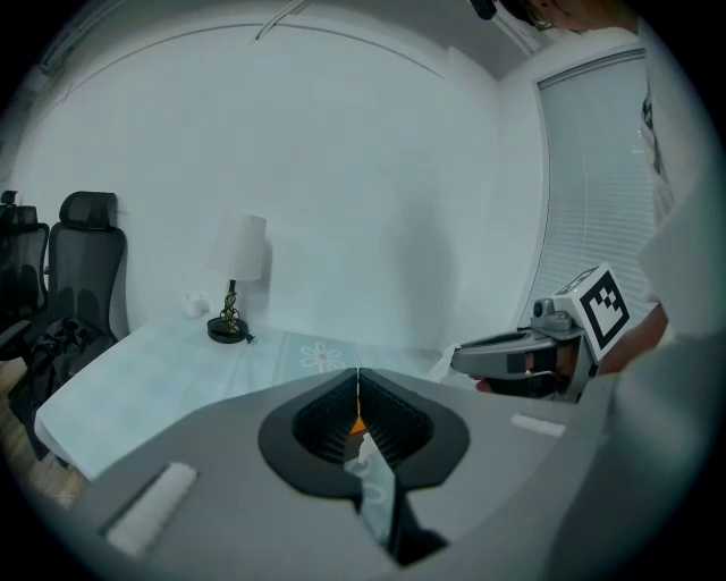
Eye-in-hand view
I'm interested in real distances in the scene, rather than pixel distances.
est. distance the spot at pixel (x=212, y=288) to the spot at pixel (x=314, y=310)	390mm.
est. distance the spot at pixel (x=276, y=304) to the spot at pixel (x=261, y=295)	62mm.
est. distance the spot at pixel (x=480, y=234) to the spot at pixel (x=261, y=337)	1043mm.
depth reading for the spot at pixel (x=480, y=234)	732mm.
the spot at pixel (x=314, y=310) depth estimate	620mm.
estimated depth of the spot at pixel (x=261, y=337)	513mm.
the spot at pixel (x=261, y=295) camera range	557mm.
